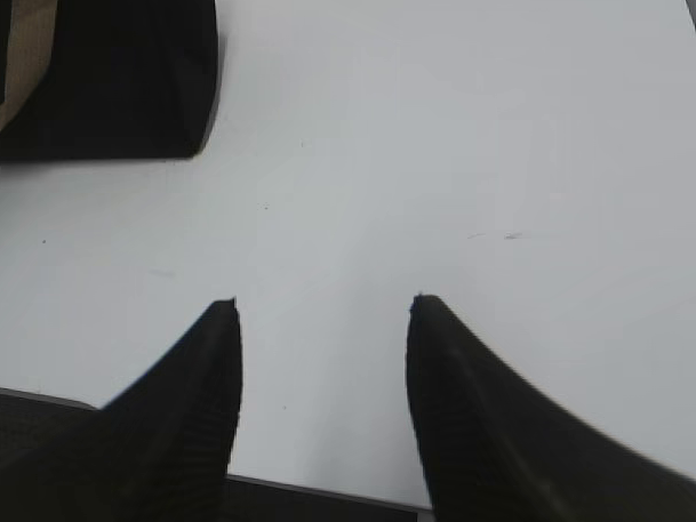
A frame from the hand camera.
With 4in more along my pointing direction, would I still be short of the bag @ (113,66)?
Yes.
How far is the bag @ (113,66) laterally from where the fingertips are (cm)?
13.0cm left.
